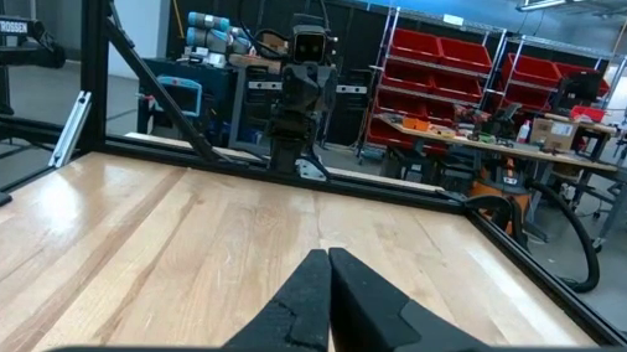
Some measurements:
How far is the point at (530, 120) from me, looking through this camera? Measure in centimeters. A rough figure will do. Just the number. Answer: 349
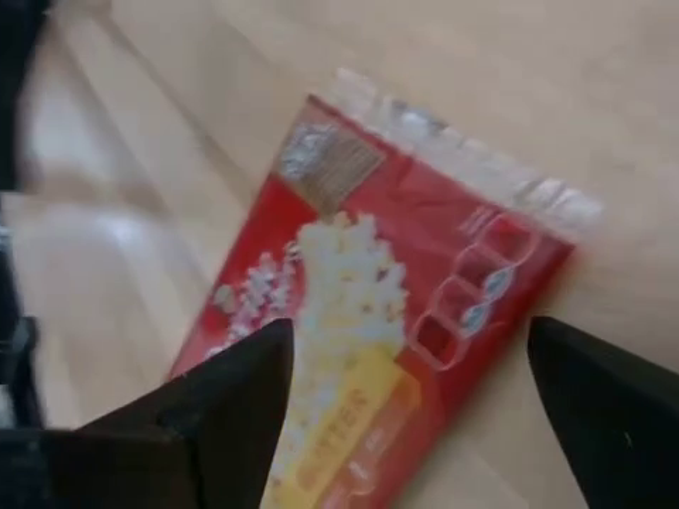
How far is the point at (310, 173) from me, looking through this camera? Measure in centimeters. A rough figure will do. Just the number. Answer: 16
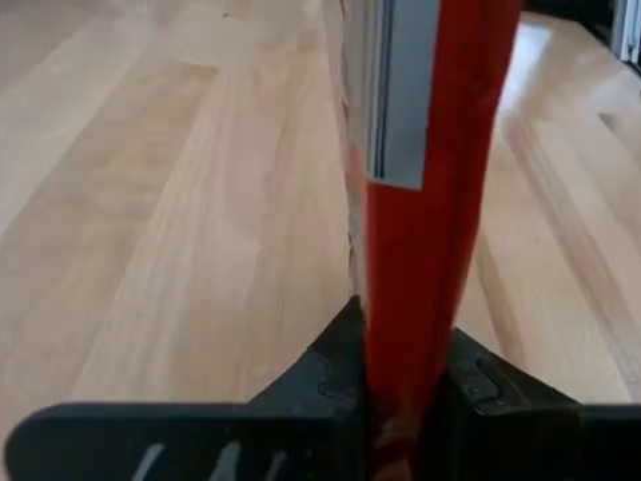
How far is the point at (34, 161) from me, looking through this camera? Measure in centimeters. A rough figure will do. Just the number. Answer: 19
